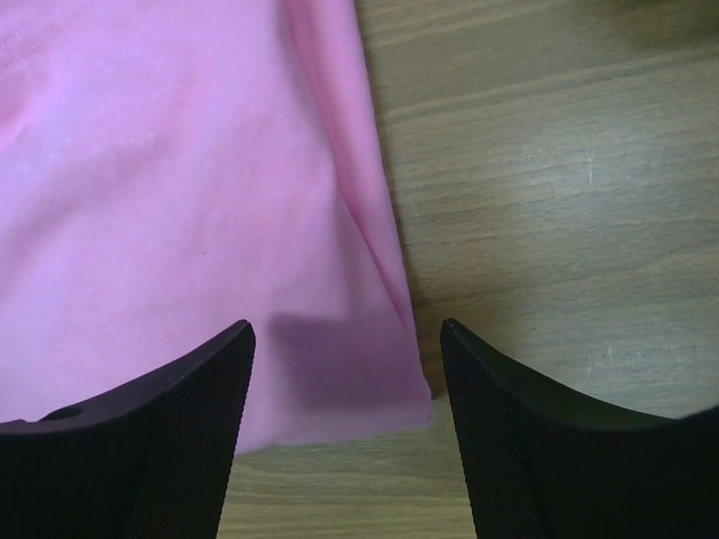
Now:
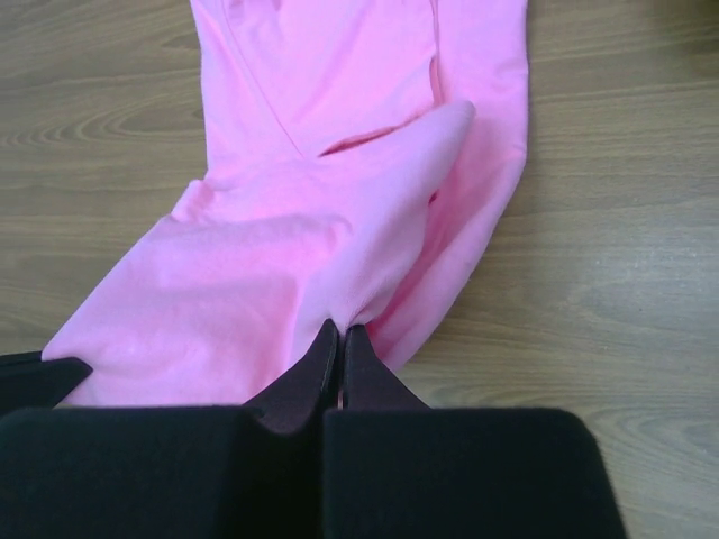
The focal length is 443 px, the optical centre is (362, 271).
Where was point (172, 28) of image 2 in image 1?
out of view
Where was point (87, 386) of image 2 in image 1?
out of view
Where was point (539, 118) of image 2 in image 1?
[405, 147]
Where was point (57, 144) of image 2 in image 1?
out of view
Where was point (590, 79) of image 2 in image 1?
[473, 69]
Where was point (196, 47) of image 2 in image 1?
out of view
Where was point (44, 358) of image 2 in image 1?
out of view
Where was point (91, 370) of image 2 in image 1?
out of view
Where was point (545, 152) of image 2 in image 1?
[424, 203]
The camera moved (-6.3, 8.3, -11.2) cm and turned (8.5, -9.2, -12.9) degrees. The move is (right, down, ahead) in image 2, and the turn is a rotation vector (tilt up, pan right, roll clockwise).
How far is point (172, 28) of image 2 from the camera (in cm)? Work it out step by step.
Same point in image 1: out of view, so can't triangulate
Depth by eye: about 41.7 cm
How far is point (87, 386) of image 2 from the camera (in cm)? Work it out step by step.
Same point in image 1: out of view, so can't triangulate
Depth by eye: about 22.1 cm
